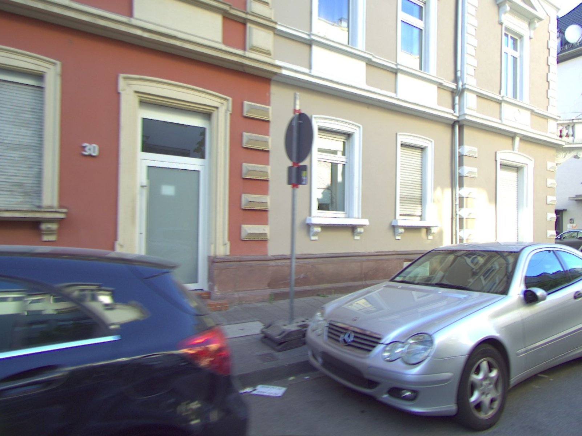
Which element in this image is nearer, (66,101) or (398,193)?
(66,101)

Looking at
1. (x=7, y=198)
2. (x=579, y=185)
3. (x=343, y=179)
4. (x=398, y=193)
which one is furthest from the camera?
(x=579, y=185)

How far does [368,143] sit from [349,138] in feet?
1.54

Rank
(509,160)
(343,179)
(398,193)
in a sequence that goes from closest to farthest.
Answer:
(343,179)
(398,193)
(509,160)

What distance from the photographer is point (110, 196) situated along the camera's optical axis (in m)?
5.36

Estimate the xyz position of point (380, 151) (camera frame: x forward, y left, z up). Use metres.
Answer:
(8.24, -2.06, 1.48)

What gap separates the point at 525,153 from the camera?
1112 cm

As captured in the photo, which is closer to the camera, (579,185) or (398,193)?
(398,193)

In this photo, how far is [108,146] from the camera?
535cm

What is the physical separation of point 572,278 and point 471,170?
20.2 feet

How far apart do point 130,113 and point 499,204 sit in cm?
1037

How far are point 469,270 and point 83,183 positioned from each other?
17.9 ft

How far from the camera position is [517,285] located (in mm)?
3281

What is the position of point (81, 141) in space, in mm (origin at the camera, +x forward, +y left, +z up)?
(5163, 3001, 1061)

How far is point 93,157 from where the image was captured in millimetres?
5257

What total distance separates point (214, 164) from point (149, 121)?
2122 millimetres

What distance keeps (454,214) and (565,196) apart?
60.7 feet

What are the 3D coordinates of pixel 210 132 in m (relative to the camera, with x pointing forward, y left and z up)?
(6.22, 1.39, 1.42)

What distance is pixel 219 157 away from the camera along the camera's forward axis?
20.4 feet

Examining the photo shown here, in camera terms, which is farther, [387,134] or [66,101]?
[387,134]

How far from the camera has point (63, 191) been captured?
5.08 metres

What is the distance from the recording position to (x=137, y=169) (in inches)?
228

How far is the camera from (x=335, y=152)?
25.6 feet
